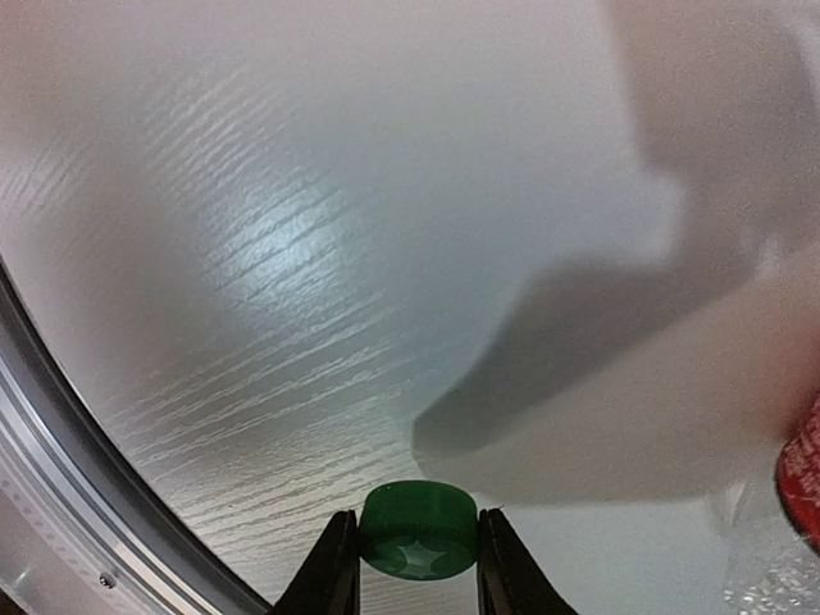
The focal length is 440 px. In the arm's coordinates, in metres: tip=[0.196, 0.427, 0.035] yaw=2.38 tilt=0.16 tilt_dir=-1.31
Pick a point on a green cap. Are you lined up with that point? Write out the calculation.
Green cap: at (419, 524)
Where the gripper would land: (417, 531)
Error right in the image ≈ 0.001 m
Error up in the image ≈ 0.011 m
Image right, in the arm's axes = (cos(yaw), sin(yaw)) = (cos(2.38), sin(2.38)) = (-0.724, 0.690)
Image up, in the arm's axes = (-sin(yaw), cos(yaw)) = (-0.690, -0.724)
Move = error right · image right + error up · image up = 0.001 · (-0.724, 0.690) + 0.011 · (-0.690, -0.724) = (-0.008, -0.007) m
Target = tip + move = (0.196, 0.427) + (-0.008, -0.007) = (0.188, 0.420) m
Distance to move = √((-0.008)² + (-0.007)²) = 0.011 m
Lined up (within 0.02 m)? 0.011 < 0.02, so yes
